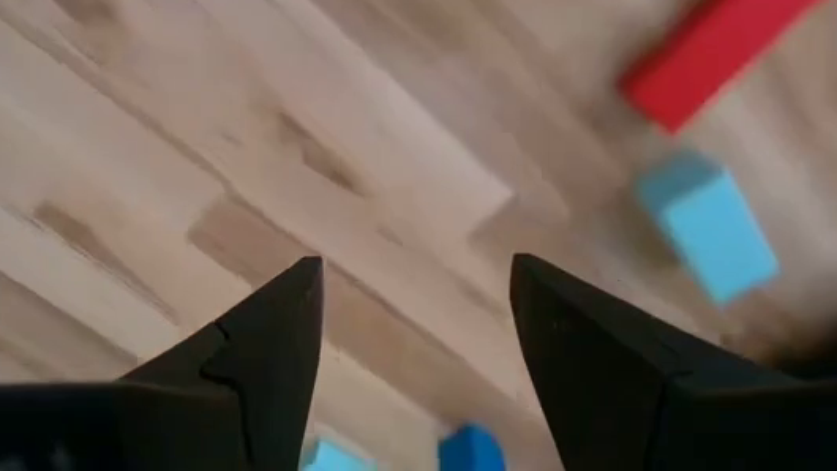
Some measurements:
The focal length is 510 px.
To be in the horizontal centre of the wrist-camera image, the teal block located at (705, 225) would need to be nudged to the left.
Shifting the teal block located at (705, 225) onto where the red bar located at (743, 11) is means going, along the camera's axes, 1 mm right, 83 mm up and 21 mm back.
